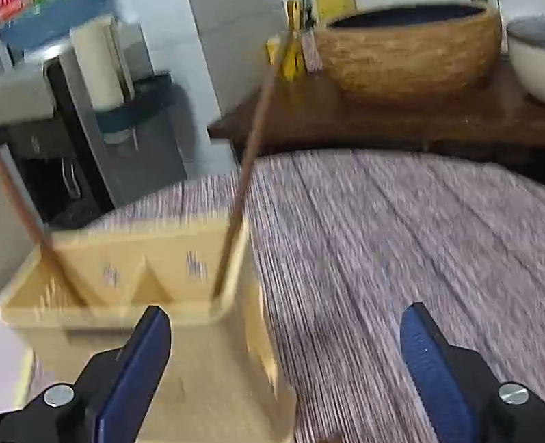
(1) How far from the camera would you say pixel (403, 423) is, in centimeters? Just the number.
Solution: 24.9
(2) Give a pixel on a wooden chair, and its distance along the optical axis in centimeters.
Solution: No wooden chair visible.
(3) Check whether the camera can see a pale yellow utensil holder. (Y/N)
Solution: Y.
